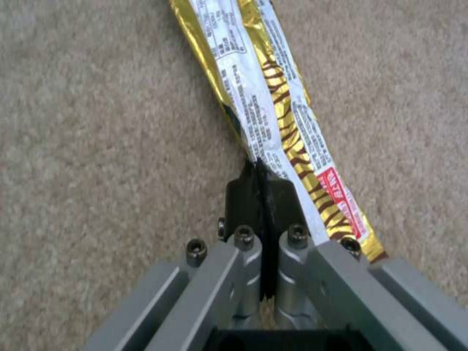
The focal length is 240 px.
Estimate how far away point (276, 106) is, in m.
0.126
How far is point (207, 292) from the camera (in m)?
0.066
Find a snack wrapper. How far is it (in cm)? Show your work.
Position in the image: (236, 38)
Edges: (242, 145), (312, 111)
Apparent size = √((312 − 242)² + (145 − 111)²) = 78 px
Physical size ≈ 4.3 cm
Distance = focal length × physical size ÷ apparent size = 240 × 4.3 ÷ 78 = 13.2 cm
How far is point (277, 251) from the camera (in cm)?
9.5
